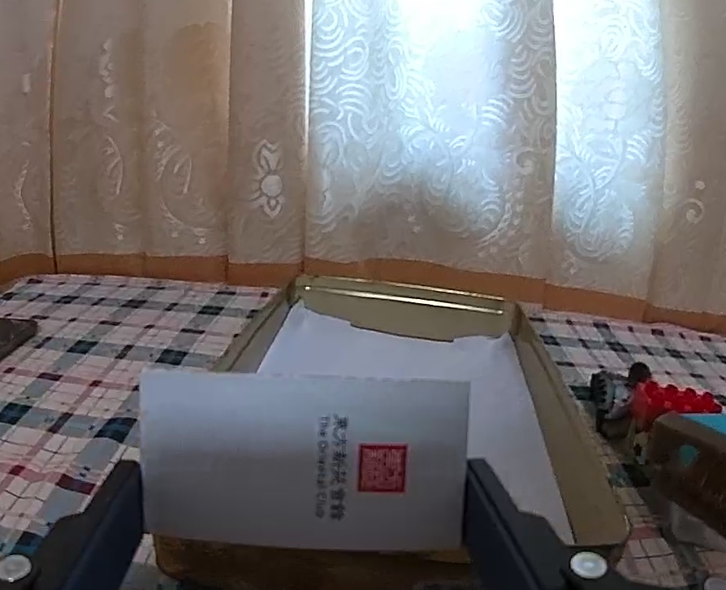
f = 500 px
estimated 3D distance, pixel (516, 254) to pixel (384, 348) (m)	0.23
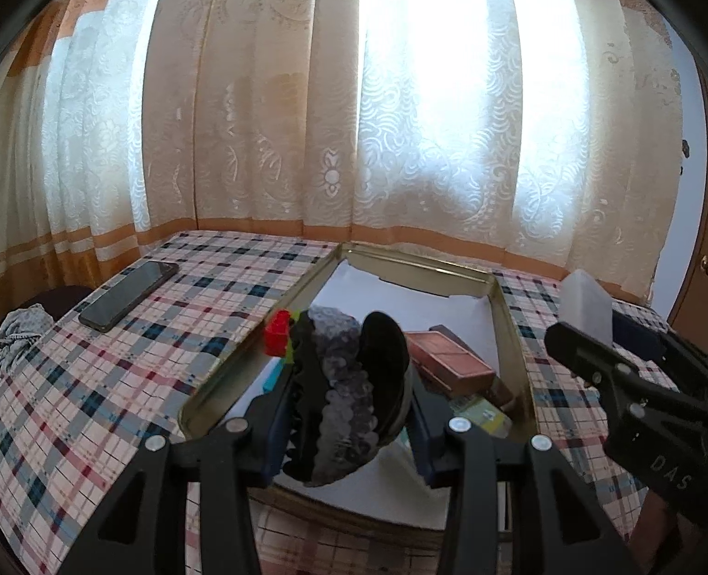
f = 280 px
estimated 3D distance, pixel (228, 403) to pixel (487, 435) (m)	0.15
